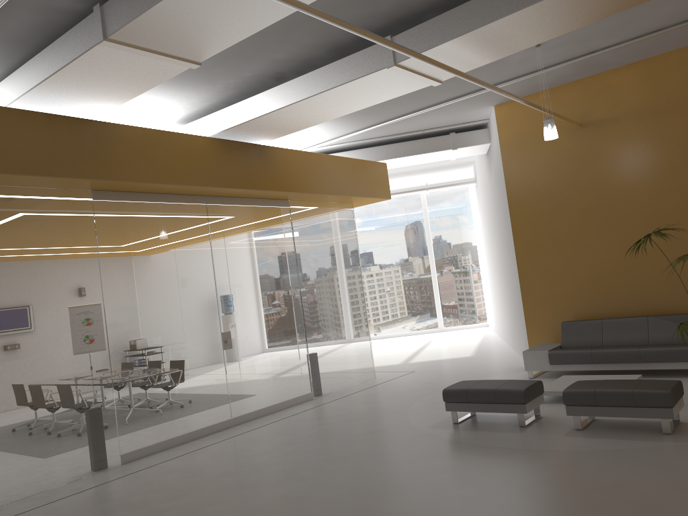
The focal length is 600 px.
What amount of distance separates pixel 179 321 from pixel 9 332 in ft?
6.95

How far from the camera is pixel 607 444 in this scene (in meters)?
5.45

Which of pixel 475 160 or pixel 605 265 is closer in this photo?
pixel 605 265

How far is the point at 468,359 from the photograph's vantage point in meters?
11.9

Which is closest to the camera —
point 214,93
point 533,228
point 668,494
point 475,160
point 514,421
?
point 668,494

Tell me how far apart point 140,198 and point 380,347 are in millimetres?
9835

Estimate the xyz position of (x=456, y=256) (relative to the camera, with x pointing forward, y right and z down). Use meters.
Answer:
(18.24, 3.45, -0.05)

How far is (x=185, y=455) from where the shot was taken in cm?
708

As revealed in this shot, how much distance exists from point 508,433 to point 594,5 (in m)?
4.30

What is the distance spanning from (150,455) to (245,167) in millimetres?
4017

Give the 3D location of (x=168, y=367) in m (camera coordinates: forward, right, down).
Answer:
(7.68, -2.26, 1.42)

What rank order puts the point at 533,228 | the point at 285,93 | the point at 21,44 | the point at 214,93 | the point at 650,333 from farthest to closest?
the point at 533,228
the point at 650,333
the point at 214,93
the point at 285,93
the point at 21,44

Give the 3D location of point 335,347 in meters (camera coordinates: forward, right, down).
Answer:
(10.28, -0.14, 1.54)

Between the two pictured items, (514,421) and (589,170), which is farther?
(589,170)

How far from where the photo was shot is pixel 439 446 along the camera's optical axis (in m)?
6.08

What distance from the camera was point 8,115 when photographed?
238 inches

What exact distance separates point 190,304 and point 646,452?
563cm

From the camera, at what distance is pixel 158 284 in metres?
7.73

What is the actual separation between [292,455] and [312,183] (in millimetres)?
4584

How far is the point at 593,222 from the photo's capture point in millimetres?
9332

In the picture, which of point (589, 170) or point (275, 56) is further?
point (589, 170)

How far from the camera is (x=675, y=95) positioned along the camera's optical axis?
8.56 m

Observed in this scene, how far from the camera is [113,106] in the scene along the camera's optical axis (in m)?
6.77
